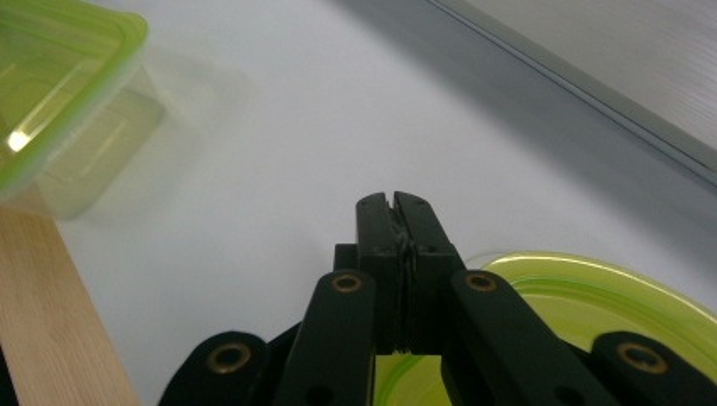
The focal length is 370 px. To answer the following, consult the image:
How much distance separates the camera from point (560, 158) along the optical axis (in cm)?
18.0

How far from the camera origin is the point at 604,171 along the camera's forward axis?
0.573ft

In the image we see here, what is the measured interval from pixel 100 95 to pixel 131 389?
0.134m

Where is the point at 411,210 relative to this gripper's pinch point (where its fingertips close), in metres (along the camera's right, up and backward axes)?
(0.005, 0.004, 0.015)

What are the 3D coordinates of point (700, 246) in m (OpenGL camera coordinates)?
(0.147, -0.019, -0.156)

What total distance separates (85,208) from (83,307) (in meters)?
0.051

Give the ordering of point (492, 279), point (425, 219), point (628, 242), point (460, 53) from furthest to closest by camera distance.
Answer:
point (460, 53)
point (628, 242)
point (425, 219)
point (492, 279)

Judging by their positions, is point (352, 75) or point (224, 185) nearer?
point (224, 185)

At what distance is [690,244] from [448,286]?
5.94 inches

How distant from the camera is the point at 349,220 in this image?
0.578ft

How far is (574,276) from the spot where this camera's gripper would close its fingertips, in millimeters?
85

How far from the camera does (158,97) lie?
222mm

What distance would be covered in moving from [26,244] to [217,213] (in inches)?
4.76

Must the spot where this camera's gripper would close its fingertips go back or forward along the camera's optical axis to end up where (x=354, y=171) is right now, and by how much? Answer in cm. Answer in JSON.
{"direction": "forward", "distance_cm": 7.5}

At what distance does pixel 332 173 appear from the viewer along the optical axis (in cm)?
18.8

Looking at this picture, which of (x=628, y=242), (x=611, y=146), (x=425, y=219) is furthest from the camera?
(x=611, y=146)

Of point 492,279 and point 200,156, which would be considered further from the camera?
point 200,156

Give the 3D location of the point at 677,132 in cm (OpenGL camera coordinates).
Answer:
(14.5, 3.2, -16.5)

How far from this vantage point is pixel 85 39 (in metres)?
0.181

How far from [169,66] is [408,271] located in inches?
8.82

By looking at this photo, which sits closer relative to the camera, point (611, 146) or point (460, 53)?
point (611, 146)

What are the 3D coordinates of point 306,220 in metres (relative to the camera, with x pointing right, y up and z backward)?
(-0.025, -0.009, -0.178)

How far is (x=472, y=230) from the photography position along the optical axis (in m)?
0.169

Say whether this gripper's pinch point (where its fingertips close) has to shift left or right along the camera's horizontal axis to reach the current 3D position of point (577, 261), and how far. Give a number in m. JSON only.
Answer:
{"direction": "right", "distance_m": 0.079}

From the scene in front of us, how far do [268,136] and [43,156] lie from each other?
0.318 ft

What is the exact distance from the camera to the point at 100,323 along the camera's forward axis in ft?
0.602

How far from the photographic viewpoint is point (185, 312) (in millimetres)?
165
